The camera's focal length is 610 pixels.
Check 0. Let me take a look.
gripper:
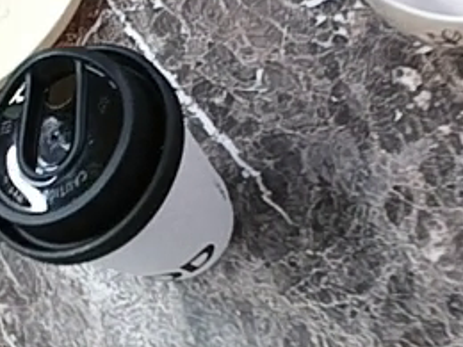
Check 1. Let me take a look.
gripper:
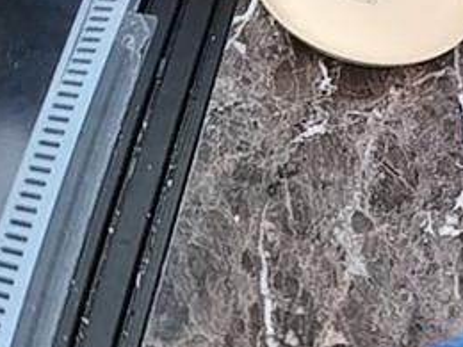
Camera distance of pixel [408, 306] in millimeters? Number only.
401

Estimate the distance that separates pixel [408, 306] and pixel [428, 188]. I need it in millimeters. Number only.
91

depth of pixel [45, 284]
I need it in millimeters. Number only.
408

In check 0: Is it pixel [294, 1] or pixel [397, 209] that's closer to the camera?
pixel [397, 209]

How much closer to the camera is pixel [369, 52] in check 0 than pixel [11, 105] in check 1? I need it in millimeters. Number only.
141

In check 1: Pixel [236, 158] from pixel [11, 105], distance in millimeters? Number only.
184

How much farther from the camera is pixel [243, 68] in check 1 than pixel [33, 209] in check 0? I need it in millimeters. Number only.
269

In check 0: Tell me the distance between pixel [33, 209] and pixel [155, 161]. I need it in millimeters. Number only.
47

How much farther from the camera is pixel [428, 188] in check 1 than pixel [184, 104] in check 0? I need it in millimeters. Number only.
87

